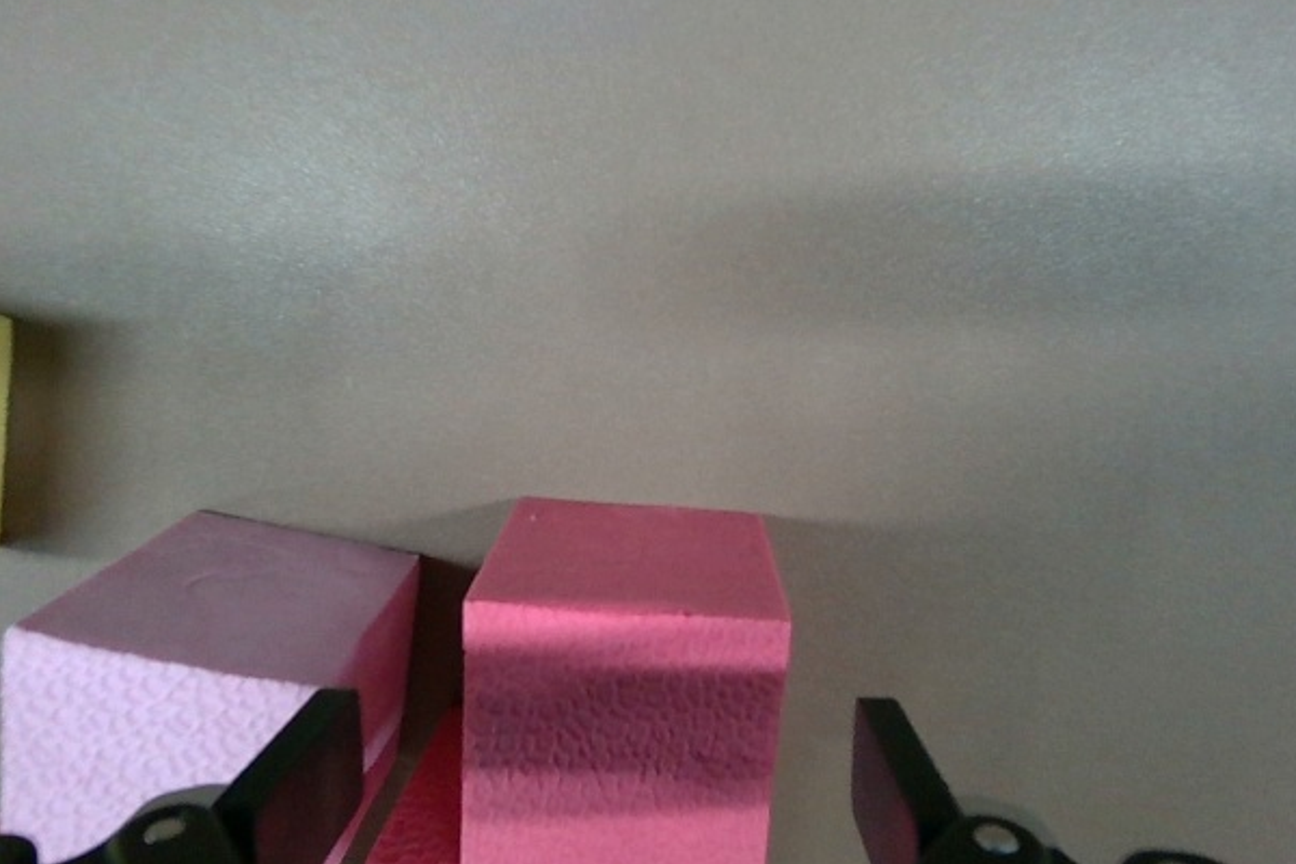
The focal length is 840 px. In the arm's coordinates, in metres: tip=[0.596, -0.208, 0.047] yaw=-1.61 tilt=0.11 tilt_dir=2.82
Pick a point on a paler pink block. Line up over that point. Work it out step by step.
Paler pink block: pixel (204, 696)
Where the gripper would land: (608, 740)
Error right in the image ≈ -0.074 m
Error up in the image ≈ 0.015 m
Image right, in the arm's axes = (cos(yaw), sin(yaw)) = (cos(-1.61), sin(-1.61)) = (-0.039, -0.999)
Image up, in the arm's axes = (-sin(yaw), cos(yaw)) = (0.999, -0.039)
Move = error right × image right + error up × image up = -0.074 × (-0.039, -0.999) + 0.015 × (0.999, -0.039) = (0.018, 0.073) m
Target = tip + move = (0.596, -0.208) + (0.018, 0.073) = (0.614, -0.135) m
Length of the move = √(0.018² + 0.073²) = 0.075 m
Lined up already (within 0.02 m)? 0.075 ≥ 0.02, so no
